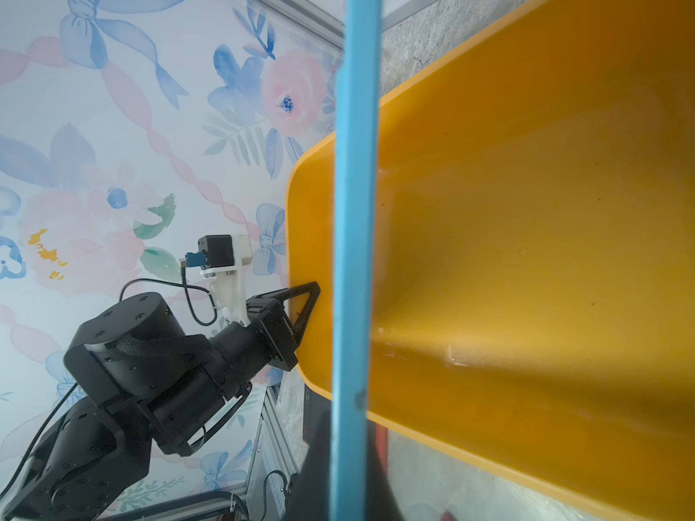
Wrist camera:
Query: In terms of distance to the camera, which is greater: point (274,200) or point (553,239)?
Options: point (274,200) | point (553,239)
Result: point (274,200)
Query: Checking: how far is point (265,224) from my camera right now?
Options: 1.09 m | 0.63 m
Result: 0.63 m
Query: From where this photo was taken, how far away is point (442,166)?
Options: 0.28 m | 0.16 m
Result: 0.28 m
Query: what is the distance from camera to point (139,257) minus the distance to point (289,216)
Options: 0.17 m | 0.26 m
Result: 0.17 m
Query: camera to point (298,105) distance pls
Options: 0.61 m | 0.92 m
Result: 0.61 m
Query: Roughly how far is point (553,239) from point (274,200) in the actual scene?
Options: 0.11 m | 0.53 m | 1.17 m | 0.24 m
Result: 0.53 m
